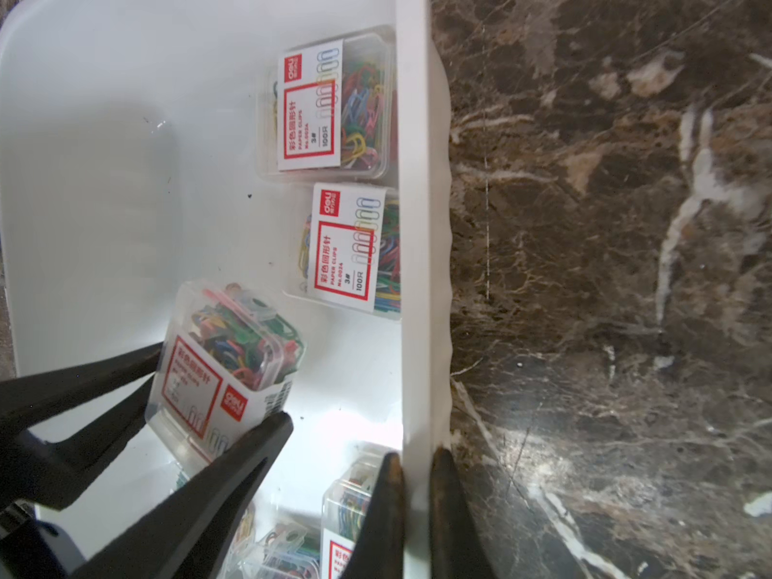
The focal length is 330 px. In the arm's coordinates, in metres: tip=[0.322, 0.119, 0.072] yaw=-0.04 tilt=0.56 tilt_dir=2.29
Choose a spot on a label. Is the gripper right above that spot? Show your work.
Label: pixel (308, 67)
Spot straight below the gripper: (472, 394)
Gap right in the image ≈ -0.065 m
Gap up in the image ≈ 0.135 m
Image right, in the arm's axes = (cos(yaw), sin(yaw)) = (cos(-0.04), sin(-0.04)) = (0.999, -0.040)
Image up, in the arm's axes = (-sin(yaw), cos(yaw)) = (0.040, 0.999)
Move = gap right × image right + gap up × image up = -0.065 × (0.999, -0.040) + 0.135 × (0.040, 0.999) = (-0.060, 0.137) m
New position = tip + move = (0.322, 0.119) + (-0.060, 0.137) = (0.262, 0.256) m
Length of the move = √((-0.060)² + 0.137²) = 0.150 m
Lined up (within 0.02 m)? 0.150 ≥ 0.02, so no
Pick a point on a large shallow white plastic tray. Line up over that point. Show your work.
Large shallow white plastic tray: pixel (175, 226)
Spot straight below the gripper: (472, 394)
Gap right in the image ≈ -0.199 m
Gap up in the image ≈ 0.080 m
Image right, in the arm's axes = (cos(yaw), sin(yaw)) = (cos(-0.04), sin(-0.04)) = (0.999, -0.040)
Image up, in the arm's axes = (-sin(yaw), cos(yaw)) = (0.040, 0.999)
Move = gap right × image right + gap up × image up = -0.199 × (0.999, -0.040) + 0.080 × (0.040, 0.999) = (-0.196, 0.088) m
New position = tip + move = (0.322, 0.119) + (-0.196, 0.088) = (0.126, 0.207) m
Length of the move = √((-0.196)² + 0.088²) = 0.215 m
Lined up before the move (within 0.02 m)? 0.215 ≥ 0.02, so no
